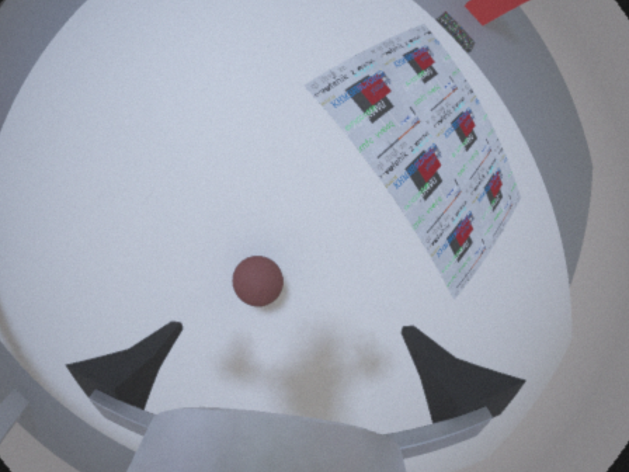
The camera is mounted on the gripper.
Query: Distance from the spot at pixel (525, 214) to the ball at (257, 281)?
Result: Straight line: 0.422 metres.
Query: I want the one farther from the camera, the spot at pixel (361, 92) or the ball at (257, 281).
Result: The spot at pixel (361, 92) is more distant.
Query: What's the depth of the spot at pixel (525, 214) in this frame?
Result: Around 0.289 metres.
Query: What's the distance from my viewpoint to the spot at pixel (93, 284)?
Result: The camera is 0.157 metres from the spot at pixel (93, 284).
Query: I want to know how far the spot at pixel (191, 285) is from the spot at pixel (353, 80).
Result: roughly 0.238 metres
